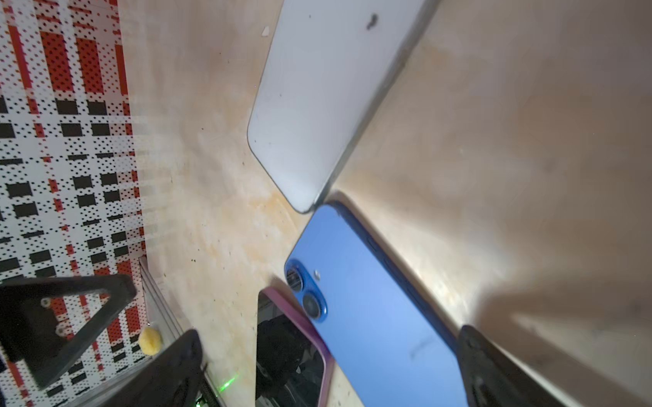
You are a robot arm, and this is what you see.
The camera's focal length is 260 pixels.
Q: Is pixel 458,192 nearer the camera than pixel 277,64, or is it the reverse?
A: pixel 458,192
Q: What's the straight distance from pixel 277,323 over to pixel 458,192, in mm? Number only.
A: 147
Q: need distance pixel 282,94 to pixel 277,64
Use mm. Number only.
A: 15
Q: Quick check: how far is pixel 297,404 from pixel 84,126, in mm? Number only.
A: 475
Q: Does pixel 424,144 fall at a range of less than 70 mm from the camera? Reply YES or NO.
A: NO
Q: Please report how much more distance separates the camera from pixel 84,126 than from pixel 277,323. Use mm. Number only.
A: 210
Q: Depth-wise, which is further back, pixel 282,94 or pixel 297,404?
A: pixel 297,404
